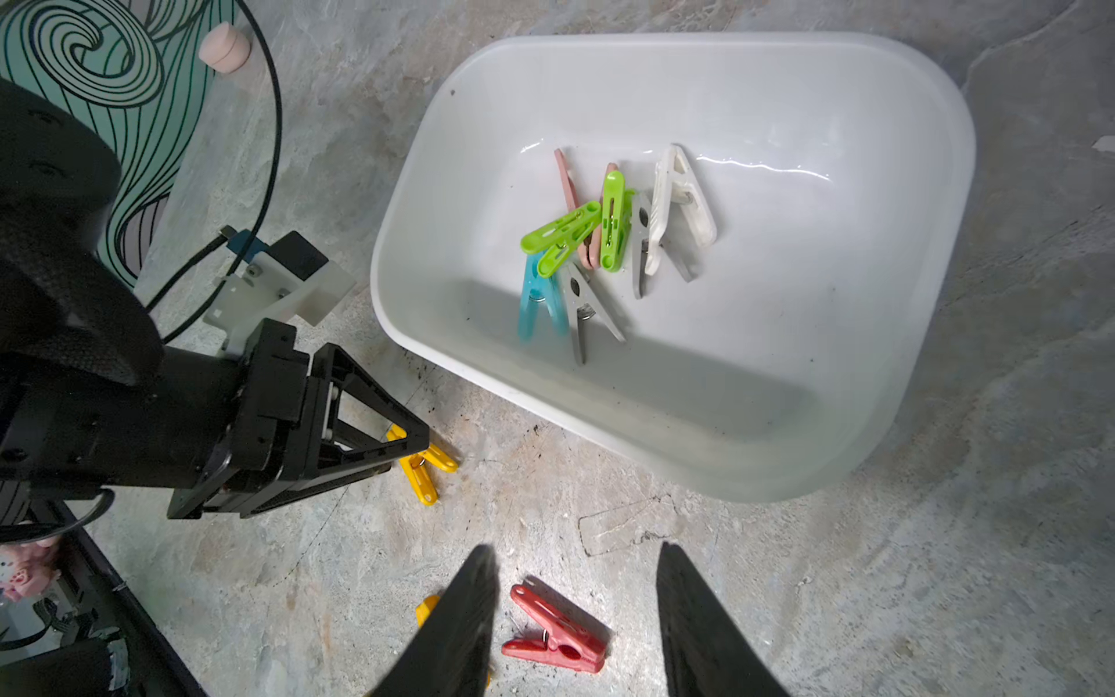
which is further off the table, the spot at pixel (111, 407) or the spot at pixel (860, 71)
The spot at pixel (111, 407)

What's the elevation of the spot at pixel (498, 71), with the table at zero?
Roughly 53 mm

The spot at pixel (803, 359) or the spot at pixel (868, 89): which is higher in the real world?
The spot at pixel (868, 89)

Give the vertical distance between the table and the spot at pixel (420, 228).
Roughly 46 mm

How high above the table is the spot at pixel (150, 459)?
Roughly 126 mm

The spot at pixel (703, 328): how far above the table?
Roughly 0 mm

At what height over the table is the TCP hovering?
Roughly 117 mm

